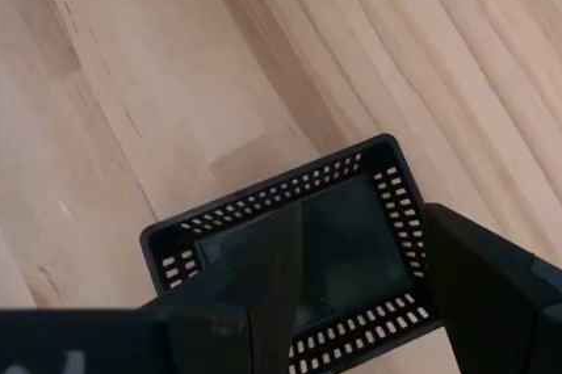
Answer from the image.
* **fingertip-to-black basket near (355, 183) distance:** 18.7cm
